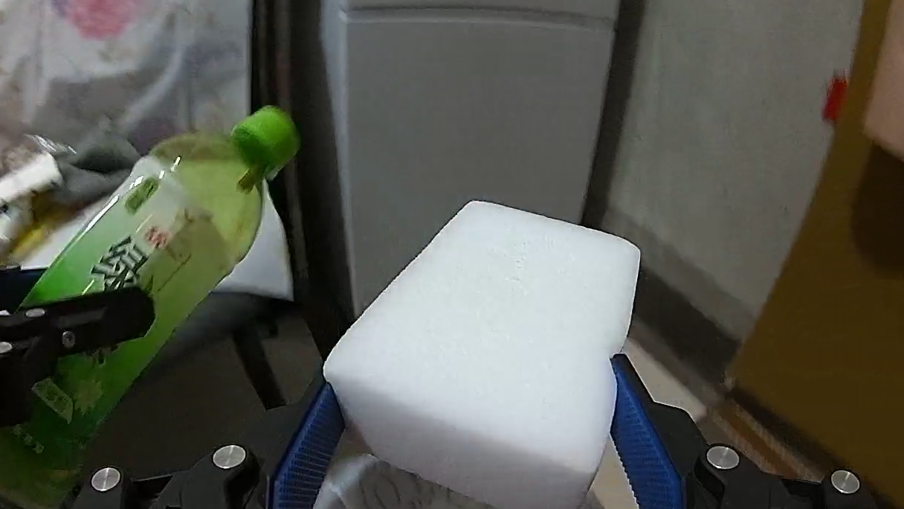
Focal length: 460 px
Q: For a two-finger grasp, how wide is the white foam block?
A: I'd put it at 6.7 centimeters.
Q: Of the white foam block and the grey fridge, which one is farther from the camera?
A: That's the grey fridge.
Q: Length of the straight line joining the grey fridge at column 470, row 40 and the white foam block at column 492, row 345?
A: 60.4 centimeters
